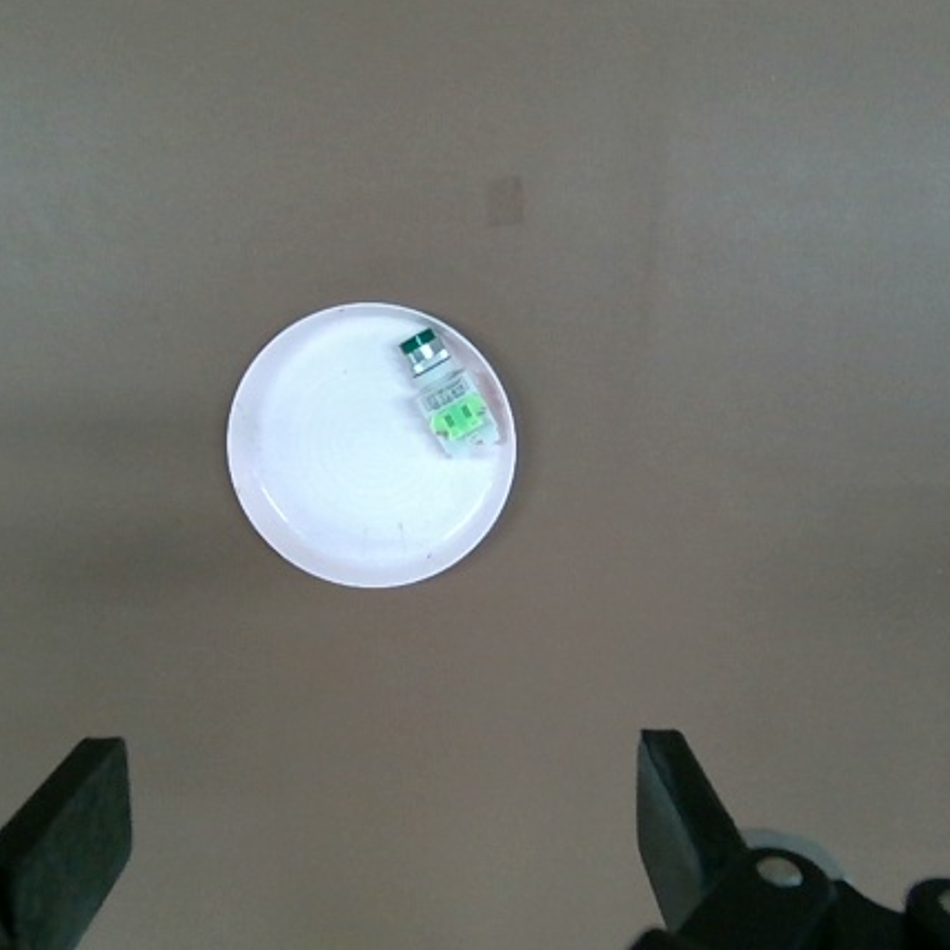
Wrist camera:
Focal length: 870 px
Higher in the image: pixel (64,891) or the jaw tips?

the jaw tips

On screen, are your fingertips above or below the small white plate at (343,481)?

below

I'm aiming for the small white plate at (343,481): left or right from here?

left

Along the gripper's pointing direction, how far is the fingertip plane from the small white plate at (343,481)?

40.7 centimeters

